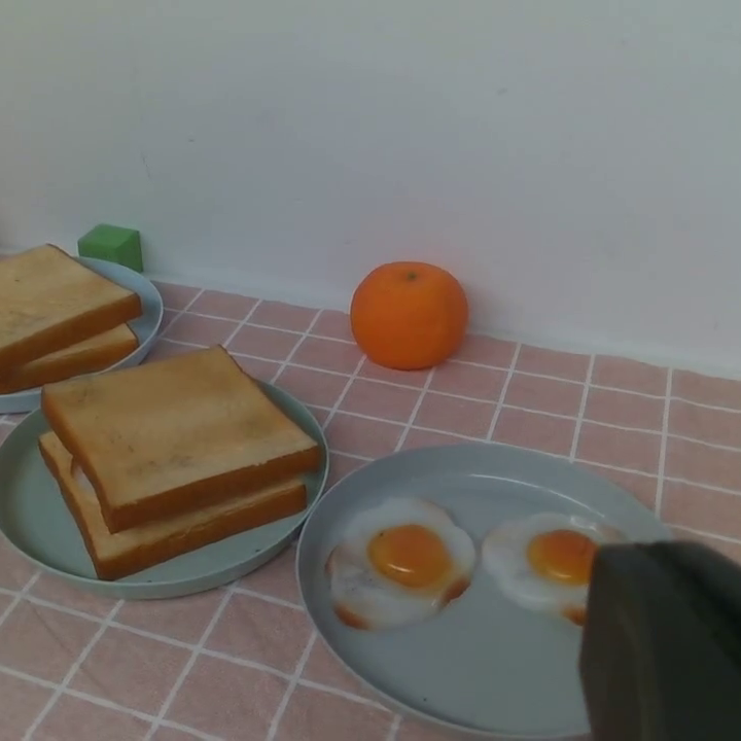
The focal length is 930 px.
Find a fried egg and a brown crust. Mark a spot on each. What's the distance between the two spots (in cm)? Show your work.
Fried egg: at (400, 562), depth ≈ 45.9 cm
Brown crust: at (273, 507), depth ≈ 49.1 cm
Offset in the image plane ≈ 6.7 cm
Depth offset = 49.1 − 45.9 = 3.2 cm
Straight-line distance = √(offset in the image plane² + depth offset²) = √(6.7² + 3.2²) = 7.4 cm
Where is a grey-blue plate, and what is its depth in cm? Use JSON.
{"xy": [473, 670], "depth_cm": 41.5}
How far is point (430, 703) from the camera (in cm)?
40.0
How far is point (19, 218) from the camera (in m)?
0.759
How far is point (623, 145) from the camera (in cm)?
55.6
